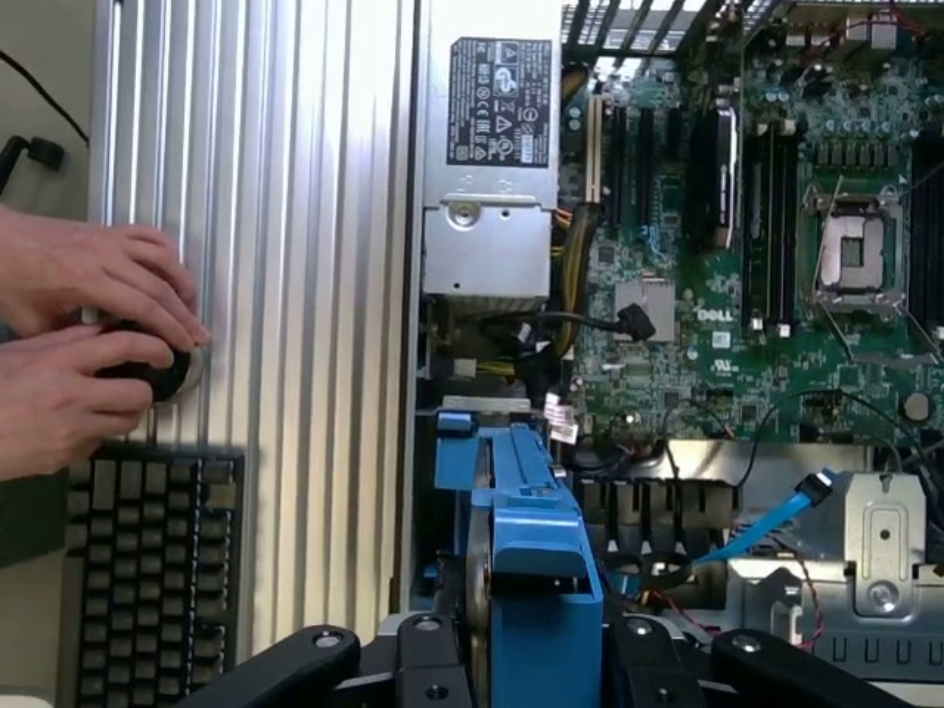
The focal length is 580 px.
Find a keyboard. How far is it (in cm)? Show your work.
Pixel: (152, 531)
Edges: (64, 575), (236, 584)
Span in pixels = √((236 - 64)² + (584 - 575)²) = 172 px
Physical span ≈ 12.4 cm
Depth = focal length · physical span / span in pixels = 580 · 12.4 / 172 = 41.8 cm
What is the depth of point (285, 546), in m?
0.46
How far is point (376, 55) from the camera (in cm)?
46.1
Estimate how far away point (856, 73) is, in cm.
43.4
